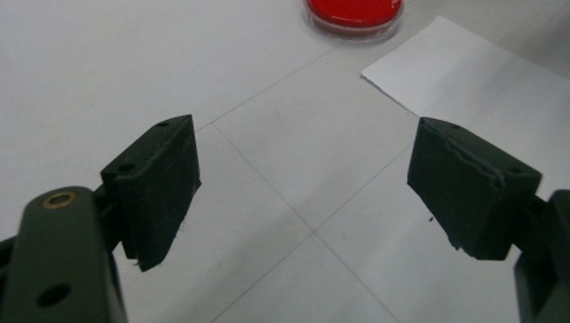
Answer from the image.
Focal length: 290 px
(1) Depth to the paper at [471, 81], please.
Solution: 8.0 inches.
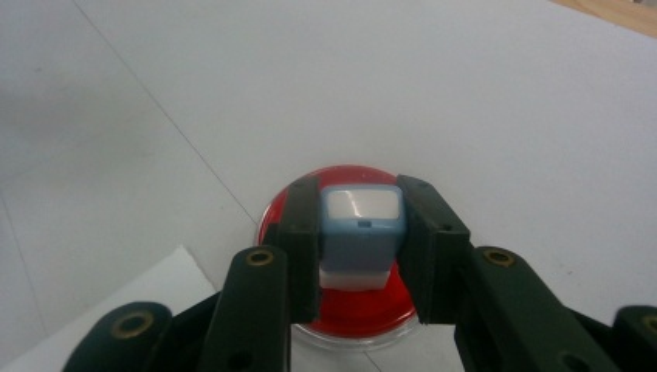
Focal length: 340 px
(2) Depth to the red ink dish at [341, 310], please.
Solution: 4.8 inches.
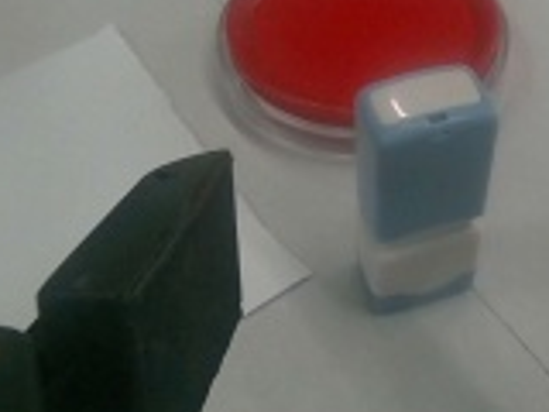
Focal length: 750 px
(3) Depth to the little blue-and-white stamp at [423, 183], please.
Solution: 5.1 inches.
